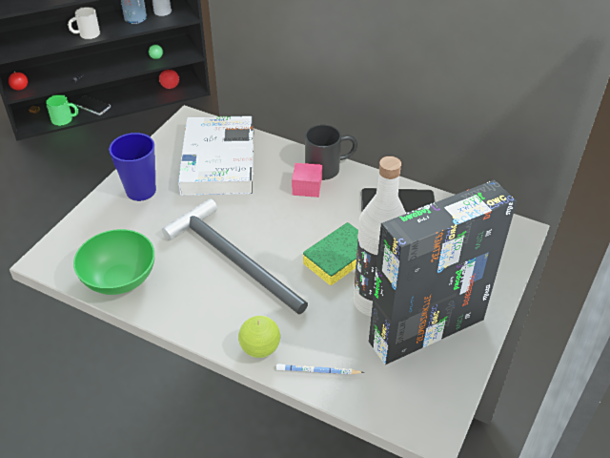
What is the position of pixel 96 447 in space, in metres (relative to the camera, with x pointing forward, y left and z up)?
(2.091, 0.583, -0.613)

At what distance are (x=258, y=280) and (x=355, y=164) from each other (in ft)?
1.22

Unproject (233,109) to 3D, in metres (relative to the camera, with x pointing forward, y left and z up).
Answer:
(1.805, 0.172, 0.289)

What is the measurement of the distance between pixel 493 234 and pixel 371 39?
1.928 feet

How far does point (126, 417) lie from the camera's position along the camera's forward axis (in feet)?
7.08

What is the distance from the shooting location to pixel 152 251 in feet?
4.22

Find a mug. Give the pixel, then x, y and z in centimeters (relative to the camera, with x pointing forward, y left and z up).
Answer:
(326,153), at (143.2, -4.1, 14.5)

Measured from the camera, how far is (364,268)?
1.17m

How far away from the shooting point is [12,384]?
2237mm

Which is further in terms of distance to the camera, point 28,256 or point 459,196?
point 28,256

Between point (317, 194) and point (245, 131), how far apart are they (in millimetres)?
222

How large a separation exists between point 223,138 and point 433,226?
0.64m

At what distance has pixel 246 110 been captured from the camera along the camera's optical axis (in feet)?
5.86

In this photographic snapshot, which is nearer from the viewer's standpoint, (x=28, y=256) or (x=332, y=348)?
(x=332, y=348)

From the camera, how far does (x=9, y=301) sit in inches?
96.82

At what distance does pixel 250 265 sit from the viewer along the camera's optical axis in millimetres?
1287

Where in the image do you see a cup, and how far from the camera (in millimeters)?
[136,170], 1370 millimeters

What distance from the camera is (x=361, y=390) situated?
1.14m

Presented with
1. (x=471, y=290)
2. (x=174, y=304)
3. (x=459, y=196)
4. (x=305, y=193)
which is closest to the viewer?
(x=459, y=196)
